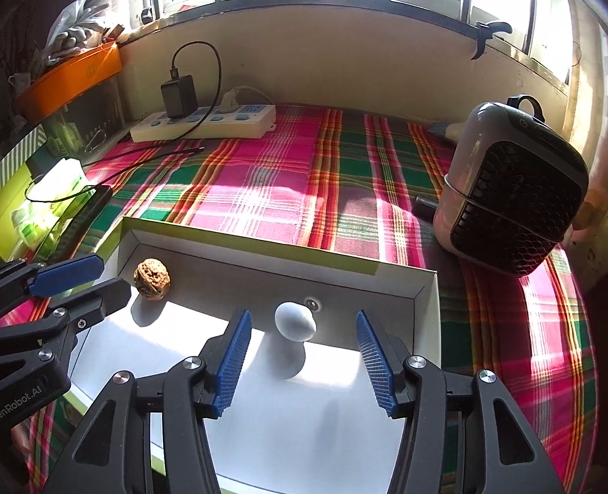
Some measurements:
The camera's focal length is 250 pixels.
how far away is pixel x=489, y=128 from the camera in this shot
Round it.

11 cm

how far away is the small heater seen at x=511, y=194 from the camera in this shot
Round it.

12 cm

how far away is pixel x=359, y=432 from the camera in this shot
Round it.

11 cm

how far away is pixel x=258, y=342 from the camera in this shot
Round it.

15 cm

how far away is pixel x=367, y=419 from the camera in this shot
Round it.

11 cm

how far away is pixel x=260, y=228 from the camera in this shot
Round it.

21 cm

